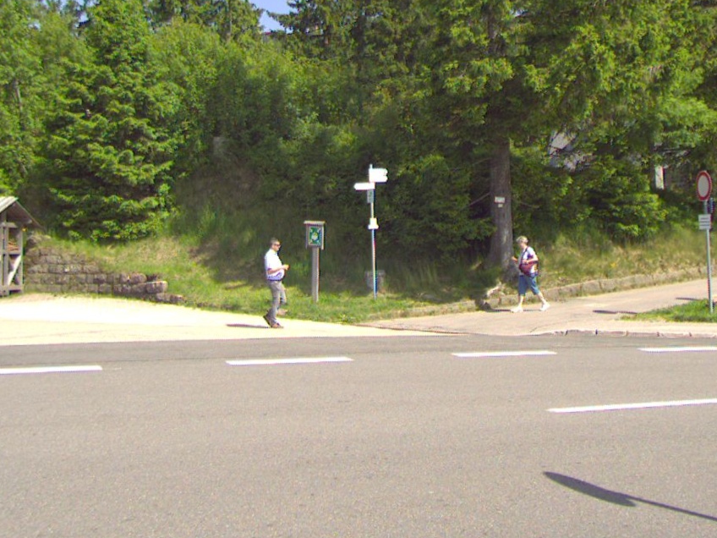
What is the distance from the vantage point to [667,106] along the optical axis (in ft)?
71.7

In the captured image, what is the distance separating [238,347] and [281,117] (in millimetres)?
18119

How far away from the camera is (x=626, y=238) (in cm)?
2397

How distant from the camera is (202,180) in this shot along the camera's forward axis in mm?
27030

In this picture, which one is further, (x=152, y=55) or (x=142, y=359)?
(x=152, y=55)

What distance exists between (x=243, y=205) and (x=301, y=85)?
6.69 m

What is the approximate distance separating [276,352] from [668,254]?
659 inches

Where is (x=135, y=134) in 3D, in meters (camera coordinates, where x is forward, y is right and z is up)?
(26.19, -7.19, 4.16)

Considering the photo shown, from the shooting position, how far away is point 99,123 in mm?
25089

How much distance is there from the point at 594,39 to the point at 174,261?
42.3 feet

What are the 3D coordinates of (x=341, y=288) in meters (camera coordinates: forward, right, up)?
(20.96, -0.46, -0.47)

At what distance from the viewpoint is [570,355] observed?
34.4ft

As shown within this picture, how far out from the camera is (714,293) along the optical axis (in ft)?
58.2

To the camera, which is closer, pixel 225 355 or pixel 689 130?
pixel 225 355

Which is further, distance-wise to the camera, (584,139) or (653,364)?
(584,139)

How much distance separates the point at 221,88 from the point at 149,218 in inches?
194

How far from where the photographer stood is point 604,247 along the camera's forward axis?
23378mm

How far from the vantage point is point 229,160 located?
27113mm

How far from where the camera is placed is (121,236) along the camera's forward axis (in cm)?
2589

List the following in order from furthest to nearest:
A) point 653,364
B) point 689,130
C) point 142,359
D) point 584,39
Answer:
point 689,130 → point 584,39 → point 653,364 → point 142,359

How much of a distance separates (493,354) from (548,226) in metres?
13.9

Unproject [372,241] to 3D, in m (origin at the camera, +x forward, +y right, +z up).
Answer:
(23.75, 0.36, 0.77)

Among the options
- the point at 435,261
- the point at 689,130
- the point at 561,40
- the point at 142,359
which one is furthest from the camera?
the point at 689,130
